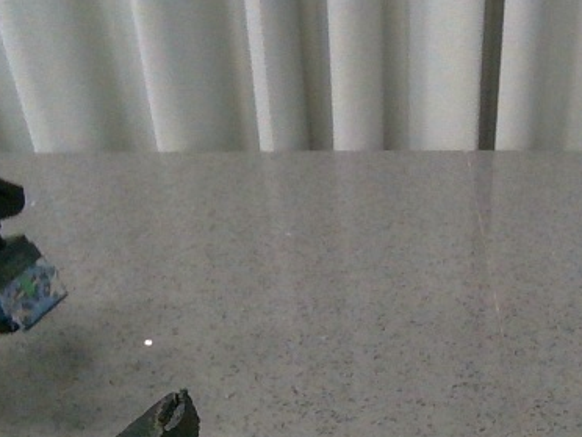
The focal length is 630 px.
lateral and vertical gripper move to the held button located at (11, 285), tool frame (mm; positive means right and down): -187, 88
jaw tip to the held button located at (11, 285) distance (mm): 274
